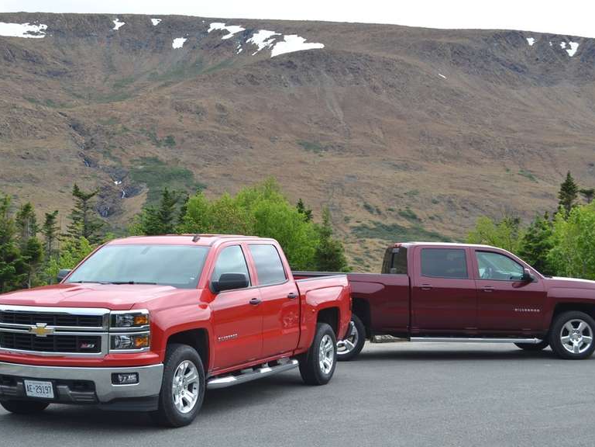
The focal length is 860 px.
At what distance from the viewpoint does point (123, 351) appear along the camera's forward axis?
786 cm

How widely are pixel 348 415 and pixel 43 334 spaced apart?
10.8 feet

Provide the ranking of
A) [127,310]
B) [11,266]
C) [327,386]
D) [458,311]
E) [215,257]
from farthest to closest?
1. [11,266]
2. [458,311]
3. [327,386]
4. [215,257]
5. [127,310]

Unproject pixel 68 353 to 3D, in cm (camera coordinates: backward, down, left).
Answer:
(-785, 118, 209)

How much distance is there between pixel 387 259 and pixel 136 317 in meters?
8.51

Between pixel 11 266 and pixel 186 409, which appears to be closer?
pixel 186 409

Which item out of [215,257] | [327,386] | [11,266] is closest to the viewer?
[215,257]

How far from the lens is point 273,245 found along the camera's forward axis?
1096 cm

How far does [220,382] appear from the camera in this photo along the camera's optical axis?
902 cm

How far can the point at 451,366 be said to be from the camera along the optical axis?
44.7 feet

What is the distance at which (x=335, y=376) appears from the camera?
1230cm

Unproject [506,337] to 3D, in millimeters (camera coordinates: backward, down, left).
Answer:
(-14809, 1944, -3576)

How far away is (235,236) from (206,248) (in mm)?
1261

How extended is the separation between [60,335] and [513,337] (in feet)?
30.0

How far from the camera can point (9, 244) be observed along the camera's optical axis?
2677 inches

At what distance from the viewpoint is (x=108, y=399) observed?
7.78m

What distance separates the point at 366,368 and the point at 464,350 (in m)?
3.97

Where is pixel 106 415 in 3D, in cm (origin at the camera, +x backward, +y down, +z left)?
(-900, 200, 199)

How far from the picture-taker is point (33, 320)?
7.98 metres

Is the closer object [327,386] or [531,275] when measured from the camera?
[327,386]

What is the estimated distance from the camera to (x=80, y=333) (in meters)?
7.80

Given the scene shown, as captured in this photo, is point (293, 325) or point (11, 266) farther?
point (11, 266)

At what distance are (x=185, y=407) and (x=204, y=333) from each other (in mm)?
777
